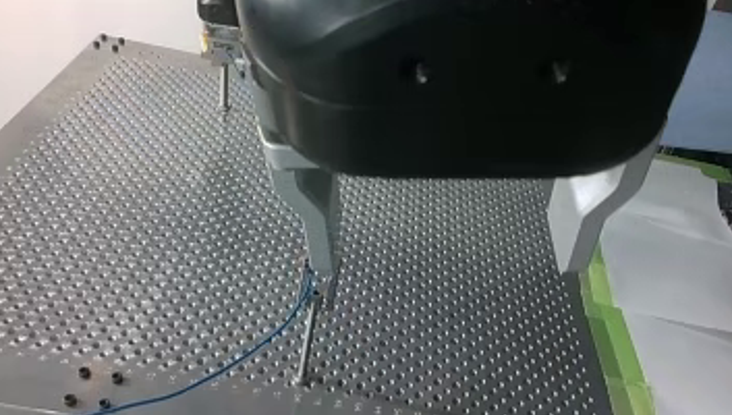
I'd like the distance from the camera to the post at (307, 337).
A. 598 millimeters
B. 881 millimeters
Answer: A.
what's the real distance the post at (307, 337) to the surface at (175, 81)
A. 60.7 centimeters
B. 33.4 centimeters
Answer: A.
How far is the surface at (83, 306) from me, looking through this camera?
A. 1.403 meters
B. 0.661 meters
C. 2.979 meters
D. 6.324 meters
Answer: B.
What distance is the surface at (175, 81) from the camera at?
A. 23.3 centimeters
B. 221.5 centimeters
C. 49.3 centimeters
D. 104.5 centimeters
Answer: D.
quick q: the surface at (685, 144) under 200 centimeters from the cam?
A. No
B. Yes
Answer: B.
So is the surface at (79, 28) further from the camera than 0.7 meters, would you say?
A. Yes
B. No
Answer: A.
